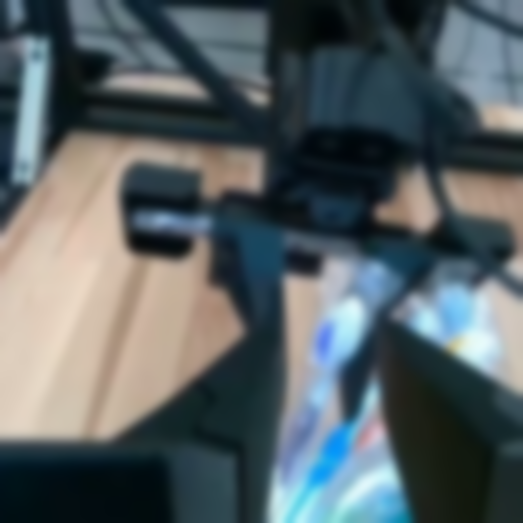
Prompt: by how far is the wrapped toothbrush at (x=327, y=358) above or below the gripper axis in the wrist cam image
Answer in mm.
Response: 55 mm down

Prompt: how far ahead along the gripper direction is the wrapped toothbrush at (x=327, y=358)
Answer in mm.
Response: 78 mm

